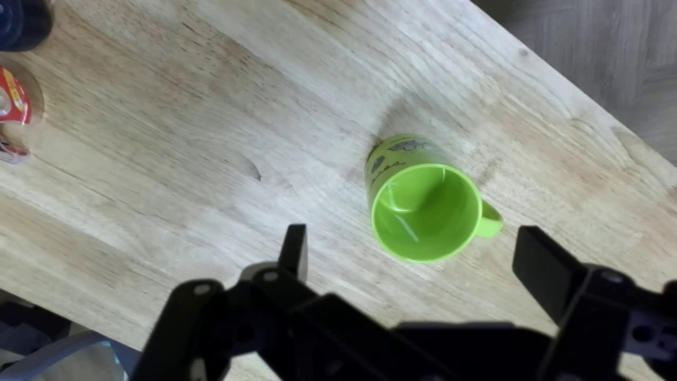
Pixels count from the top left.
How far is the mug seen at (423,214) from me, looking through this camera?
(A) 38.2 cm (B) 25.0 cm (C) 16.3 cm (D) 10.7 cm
(A)
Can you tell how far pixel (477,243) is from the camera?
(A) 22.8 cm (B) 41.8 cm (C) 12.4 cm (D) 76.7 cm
(B)
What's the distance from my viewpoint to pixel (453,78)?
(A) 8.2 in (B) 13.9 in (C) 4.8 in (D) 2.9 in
(B)
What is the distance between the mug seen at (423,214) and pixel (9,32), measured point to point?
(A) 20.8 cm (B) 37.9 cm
(B)
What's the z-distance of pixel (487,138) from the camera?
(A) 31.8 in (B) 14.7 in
(B)
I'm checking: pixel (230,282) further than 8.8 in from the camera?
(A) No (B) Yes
(B)
